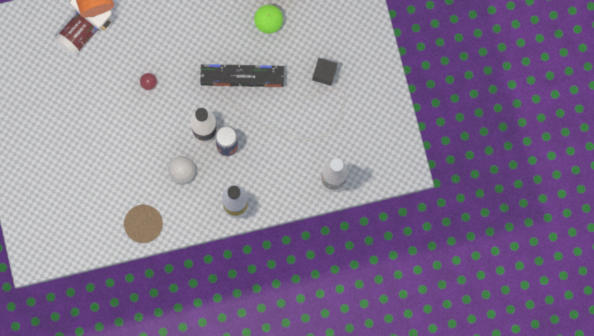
Tell me how far into the scene the can at (226, 141) sits, measured from the camera. Use feet. 13.8 ft
Tell me how far into the scene the cube at (324, 71) sits, measured from the camera. Use feet. 14.2 ft
the depth at the spot at (576, 209), in feet? 17.3 ft
Depth reading at the bottle at (203, 125), in feet? 13.7 ft
How far back from the lens is the spot at (447, 116), in feet? 17.4 ft
From where the camera stands, is the spot at (171, 274) or the spot at (262, 110) closer? The spot at (262, 110)
